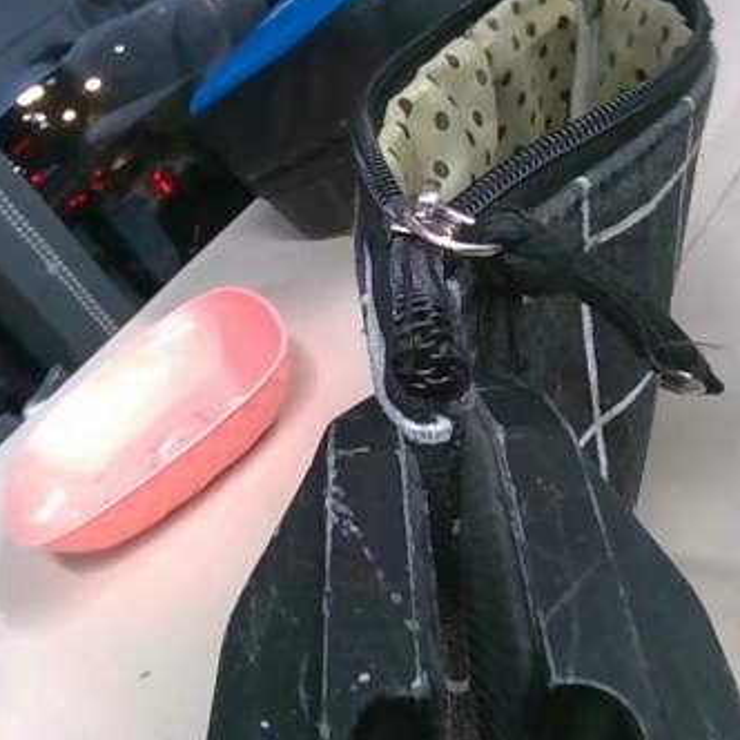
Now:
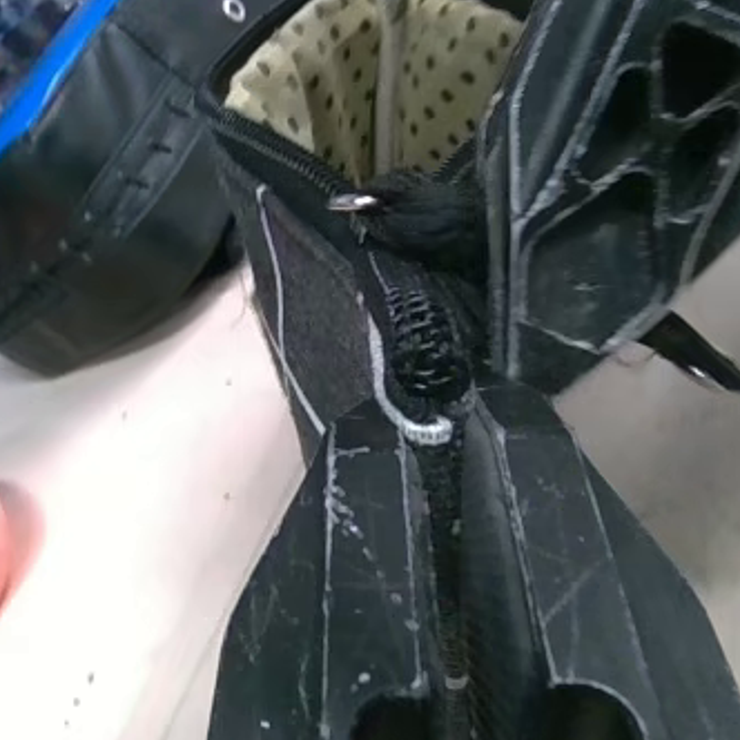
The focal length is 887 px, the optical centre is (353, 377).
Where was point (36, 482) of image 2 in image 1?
[304, 333]
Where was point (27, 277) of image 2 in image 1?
[328, 132]
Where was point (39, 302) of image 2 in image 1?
[329, 159]
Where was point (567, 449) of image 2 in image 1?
on the gripper
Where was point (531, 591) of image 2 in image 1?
on the gripper
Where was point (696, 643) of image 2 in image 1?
on the gripper
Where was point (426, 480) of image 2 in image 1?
on the gripper
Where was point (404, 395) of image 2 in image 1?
on the gripper
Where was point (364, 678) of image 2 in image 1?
on the gripper
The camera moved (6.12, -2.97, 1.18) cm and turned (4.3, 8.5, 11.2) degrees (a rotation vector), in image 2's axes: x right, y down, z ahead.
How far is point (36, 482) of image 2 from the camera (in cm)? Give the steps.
In image 1: (304, 333)
Lens distortion: small
Without the rotation = (304, 333) rotated by (-4.3, -8.5, -11.2) degrees = (169, 423)
Disparity in x = 169 − 36 = 133 px
Pixels from centre = 169 − 353 = -184 px
Depth = (focal length × move right − pixels from centre × move ahead) / disparity = (887 × 6.12 − (-184) × 1.18) / 133 = (5428.44 − (-217.12)) / 133 = 5645.56 / 133 = 42.4 cm
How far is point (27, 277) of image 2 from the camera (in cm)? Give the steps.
In image 1: (328, 132)
Lens distortion: small
Without the rotation = (328, 132) rotated by (-4.3, -8.5, -11.2) degrees = (156, 220)
Disparity in x = 156 − 27 = 129 px
Pixels from centre = 156 − 353 = -197 px
Depth = (focal length × move right − pixels from centre × move ahead) / disparity = (887 × 6.12 − (-197) × 1.18) / 129 = (5428.44 − (-232.46)) / 129 = 5660.9 / 129 = 43.9 cm
